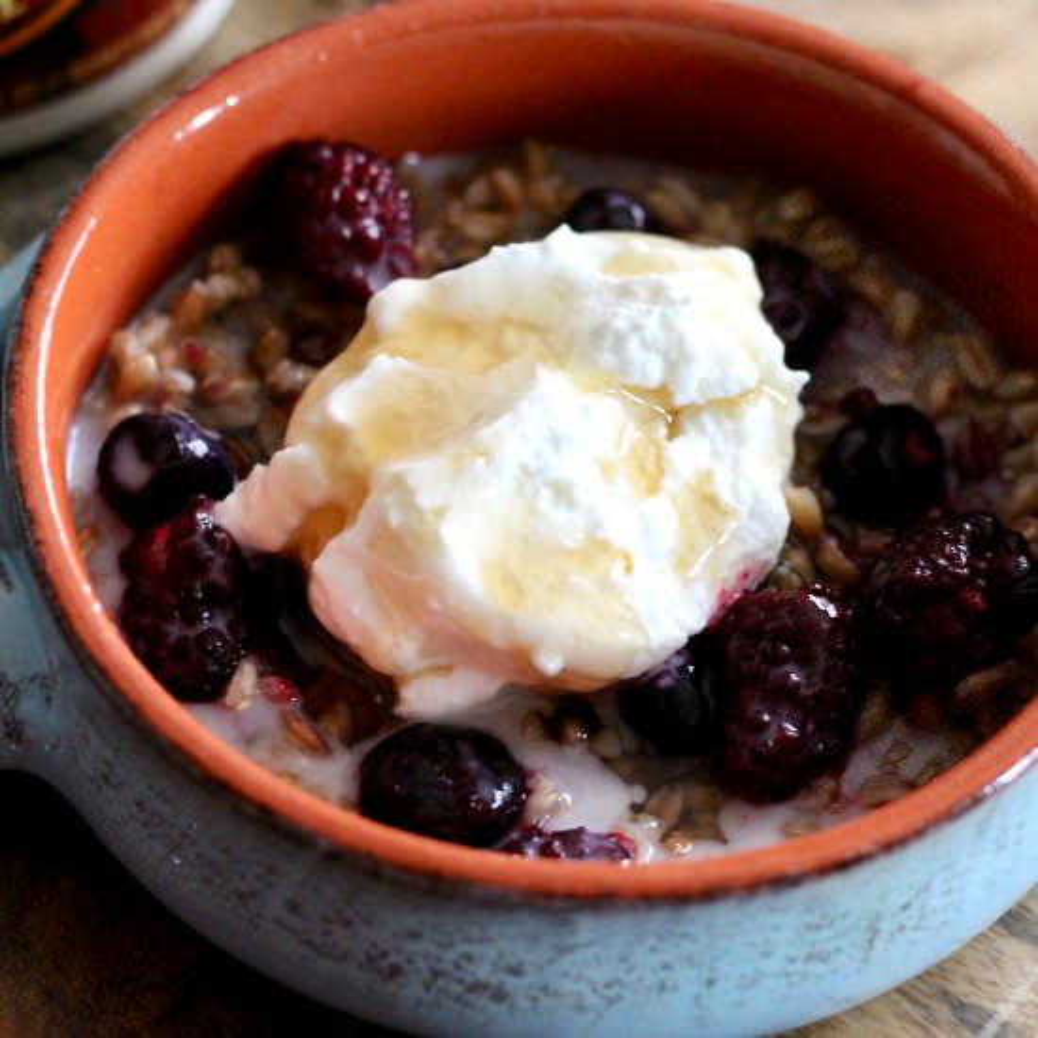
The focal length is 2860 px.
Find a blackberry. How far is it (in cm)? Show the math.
Location: (786, 689)
Edges: (770, 799), (801, 587)
Apparent size = √((801 − 770)² + (799 − 587)²) = 214 px
True size ≈ 2.1 cm
Distance from the camera = focal length × true size ÷ apparent size = 2860 × 2.1 ÷ 214 = 28.1 cm
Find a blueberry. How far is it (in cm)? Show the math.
Location: (444, 784)
Edges: (361, 770), (525, 797)
Apparent size = √((525 − 361)² + (797 − 770)²) = 166 px
True size ≈ 1.6 cm
Distance from the camera = focal length × true size ÷ apparent size = 2860 × 1.6 ÷ 166 = 27.6 cm
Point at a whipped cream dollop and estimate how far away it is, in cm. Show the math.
Location: (535, 465)
Edges: (308, 578), (778, 346)
Apparent size = √((778 − 308)² + (578 − 346)²) = 524 px
True size ≈ 5.4 cm
Distance from the camera = focal length × true size ÷ apparent size = 2860 × 5.4 ÷ 524 = 29.5 cm
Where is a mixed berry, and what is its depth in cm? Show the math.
Location: (187, 602)
Edges: (180, 514), (197, 701)
Apparent size = √((197 − 180)² + (701 − 514)²) = 188 px
True size ≈ 1.9 cm
Distance from the camera = focal length × true size ÷ apparent size = 2860 × 1.9 ÷ 188 = 28.9 cm
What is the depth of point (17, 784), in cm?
30.6
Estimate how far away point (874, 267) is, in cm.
33.8
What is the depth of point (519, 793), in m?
0.283
